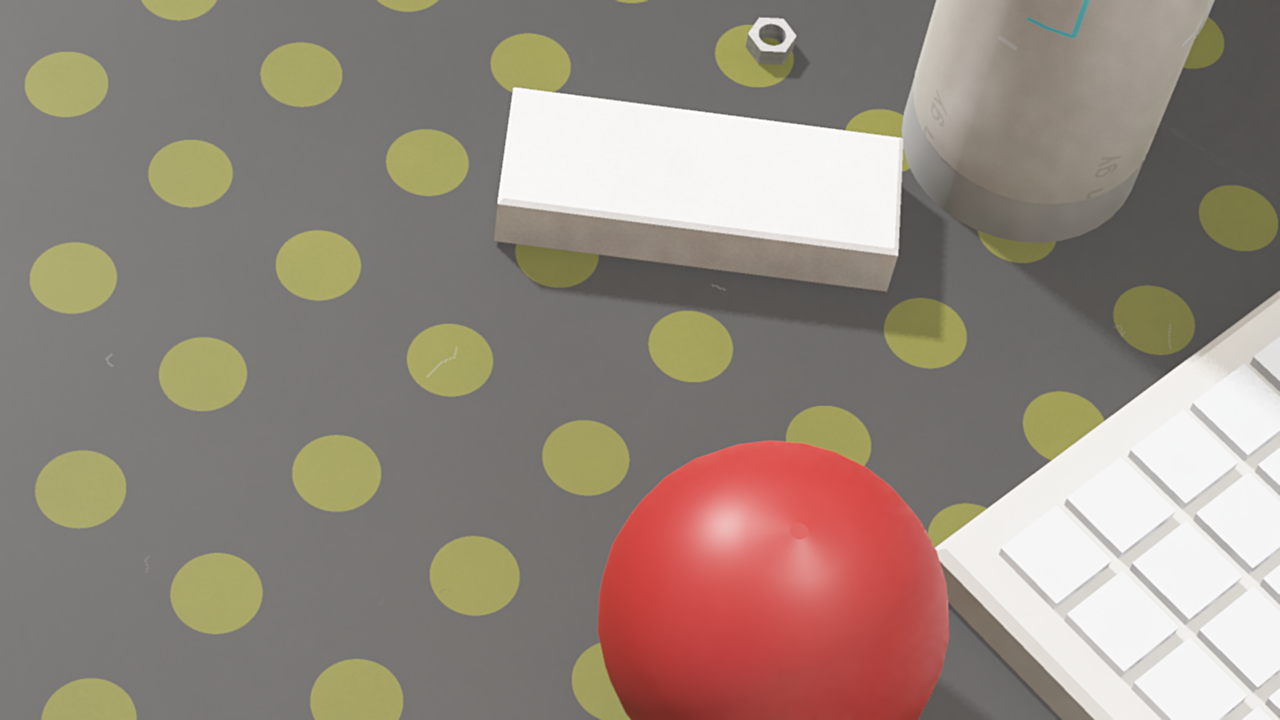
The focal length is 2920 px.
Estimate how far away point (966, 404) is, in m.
0.63
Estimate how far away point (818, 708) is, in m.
0.53
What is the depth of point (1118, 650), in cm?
57.8
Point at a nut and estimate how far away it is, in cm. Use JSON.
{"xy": [774, 32], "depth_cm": 67.3}
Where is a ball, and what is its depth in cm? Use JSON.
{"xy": [773, 593], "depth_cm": 52.3}
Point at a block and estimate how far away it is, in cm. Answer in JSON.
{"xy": [700, 190], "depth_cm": 62.9}
